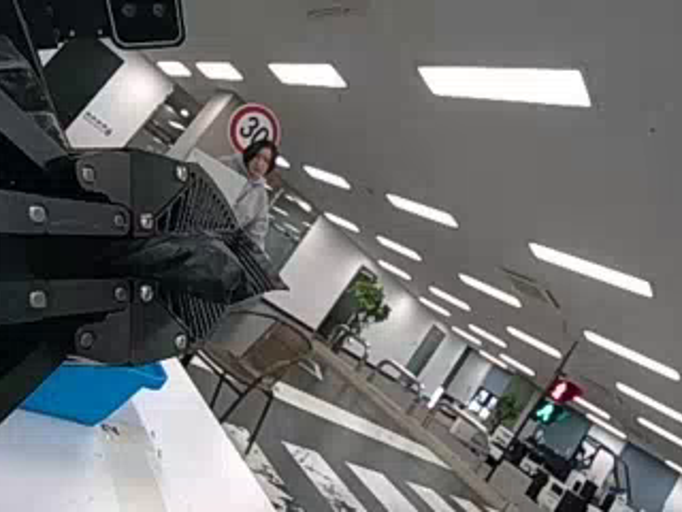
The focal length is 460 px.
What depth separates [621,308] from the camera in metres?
4.651

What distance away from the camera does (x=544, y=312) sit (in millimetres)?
6245

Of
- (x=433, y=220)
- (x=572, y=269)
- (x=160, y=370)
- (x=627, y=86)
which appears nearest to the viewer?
(x=160, y=370)

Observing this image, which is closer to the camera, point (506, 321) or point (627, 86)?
point (627, 86)

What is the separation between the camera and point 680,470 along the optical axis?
7767 mm

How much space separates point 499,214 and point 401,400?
387.7cm

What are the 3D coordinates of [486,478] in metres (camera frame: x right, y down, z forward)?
(2.087, 3.182, 6.424)

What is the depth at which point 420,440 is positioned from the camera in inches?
265.06

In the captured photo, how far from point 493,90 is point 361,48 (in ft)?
4.034

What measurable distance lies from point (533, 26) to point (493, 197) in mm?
2164

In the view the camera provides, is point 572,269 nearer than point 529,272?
Yes

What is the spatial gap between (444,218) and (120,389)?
540.7cm

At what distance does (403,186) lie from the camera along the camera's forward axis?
18.454ft

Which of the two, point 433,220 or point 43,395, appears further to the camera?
point 433,220

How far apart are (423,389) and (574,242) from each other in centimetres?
399.3

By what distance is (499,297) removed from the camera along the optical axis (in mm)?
6979

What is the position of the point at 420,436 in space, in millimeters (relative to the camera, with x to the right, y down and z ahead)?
(1188, 2658, 6742)

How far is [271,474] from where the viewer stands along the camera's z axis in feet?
8.752

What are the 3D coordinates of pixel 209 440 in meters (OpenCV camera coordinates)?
(-0.171, 0.244, 0.628)

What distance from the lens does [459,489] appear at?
5441 millimetres

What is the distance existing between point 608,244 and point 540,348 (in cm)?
449.1

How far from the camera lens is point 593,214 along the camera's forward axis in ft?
11.413

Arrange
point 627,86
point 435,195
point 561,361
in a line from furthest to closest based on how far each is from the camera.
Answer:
1. point 561,361
2. point 435,195
3. point 627,86
